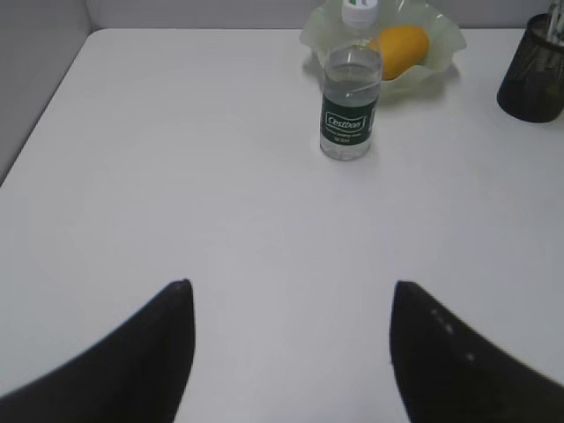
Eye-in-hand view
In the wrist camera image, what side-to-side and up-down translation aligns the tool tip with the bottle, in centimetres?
6.0 cm to the right; 4.6 cm up.

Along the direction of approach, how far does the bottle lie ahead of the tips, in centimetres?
31.8 cm.

